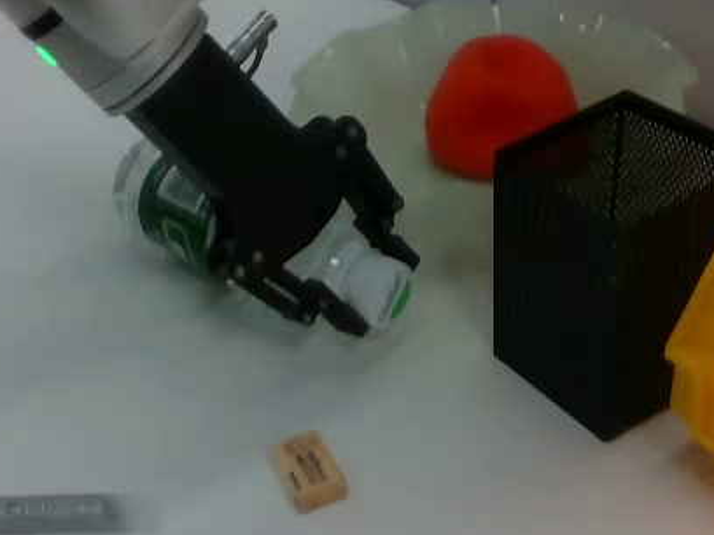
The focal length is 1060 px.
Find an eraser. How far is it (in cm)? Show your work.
Pixel: (312, 478)
Opposite edges: (284, 484), (332, 460)
Size in the image = √((332 − 284)² + (484 − 460)²) = 54 px
Actual size ≈ 2.3 cm
Depth = focal length × actual size ÷ size in the image = 1060 × 2.3 ÷ 54 = 45.1 cm
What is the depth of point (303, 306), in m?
0.47
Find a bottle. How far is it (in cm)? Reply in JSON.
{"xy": [165, 210], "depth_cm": 53.1}
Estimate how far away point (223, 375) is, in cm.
50.8
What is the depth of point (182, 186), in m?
0.52
